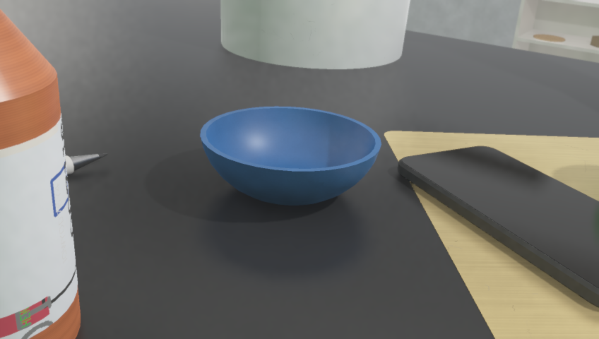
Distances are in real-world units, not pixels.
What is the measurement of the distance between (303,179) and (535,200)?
0.128 metres

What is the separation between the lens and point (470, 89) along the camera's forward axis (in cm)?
55.1

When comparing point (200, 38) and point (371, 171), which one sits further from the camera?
point (200, 38)

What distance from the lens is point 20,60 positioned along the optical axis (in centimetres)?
17.5

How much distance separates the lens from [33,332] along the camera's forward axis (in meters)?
0.196

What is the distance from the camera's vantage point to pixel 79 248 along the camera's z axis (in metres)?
0.272

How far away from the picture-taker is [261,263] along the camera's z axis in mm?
270

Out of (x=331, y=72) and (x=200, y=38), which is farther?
(x=200, y=38)

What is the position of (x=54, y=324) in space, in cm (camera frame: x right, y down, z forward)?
(-8.0, 5.1, 20.3)

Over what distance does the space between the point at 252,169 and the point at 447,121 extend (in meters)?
0.223

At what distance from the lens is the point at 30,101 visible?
173 mm

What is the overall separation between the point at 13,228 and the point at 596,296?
0.718ft

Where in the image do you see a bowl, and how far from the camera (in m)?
[289,149], 0.368 m

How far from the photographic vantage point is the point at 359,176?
30.8cm

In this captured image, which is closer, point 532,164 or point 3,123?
point 3,123

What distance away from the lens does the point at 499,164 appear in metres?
0.369

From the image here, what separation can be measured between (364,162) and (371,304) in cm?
7.9

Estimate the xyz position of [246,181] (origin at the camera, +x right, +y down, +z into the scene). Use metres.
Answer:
(-0.025, 0.006, 0.297)
